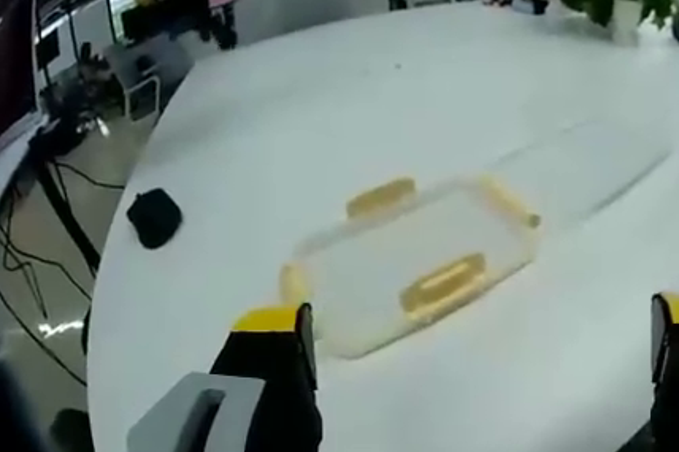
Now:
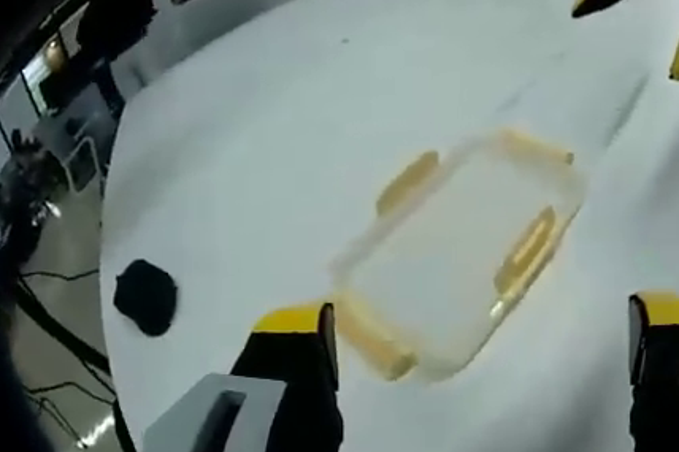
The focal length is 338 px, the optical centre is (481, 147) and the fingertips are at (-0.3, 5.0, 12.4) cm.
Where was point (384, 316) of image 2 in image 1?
[317, 295]
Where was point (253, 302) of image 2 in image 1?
[234, 248]
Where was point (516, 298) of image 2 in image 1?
[422, 322]
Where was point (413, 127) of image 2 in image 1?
[422, 155]
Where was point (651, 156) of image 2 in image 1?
[621, 241]
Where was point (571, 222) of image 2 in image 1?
[512, 275]
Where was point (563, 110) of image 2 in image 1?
[557, 176]
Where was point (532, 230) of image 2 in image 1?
[448, 268]
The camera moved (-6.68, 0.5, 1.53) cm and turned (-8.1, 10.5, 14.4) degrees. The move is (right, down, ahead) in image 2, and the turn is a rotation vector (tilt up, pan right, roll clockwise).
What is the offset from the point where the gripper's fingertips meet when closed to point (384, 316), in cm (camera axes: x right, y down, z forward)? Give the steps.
Same point in image 1: (317, 295)
Lens distortion: too large to triangulate
Depth by eye ~ 18.1 cm
Right of the camera ~ -5.9 cm
Down from the camera ~ 10.3 cm
Offset = (right, down, depth) - fingertips = (-5.9, 10.3, 18.1) - (-0.3, 5.0, 12.4) = (-5.6, 5.3, 5.7) cm
Between the fingers? no
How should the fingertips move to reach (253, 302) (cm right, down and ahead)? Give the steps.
Same point in image 1: (234, 248)
Lens distortion: too large to triangulate
Depth by eye ~ 18.4 cm
Right of the camera ~ -16.6 cm
Down from the camera ~ 11.2 cm
Offset = (right, down, depth) - fingertips = (-16.6, 11.2, 18.4) - (-0.3, 5.0, 12.4) = (-16.3, 6.2, 6.0) cm
Between the fingers? no
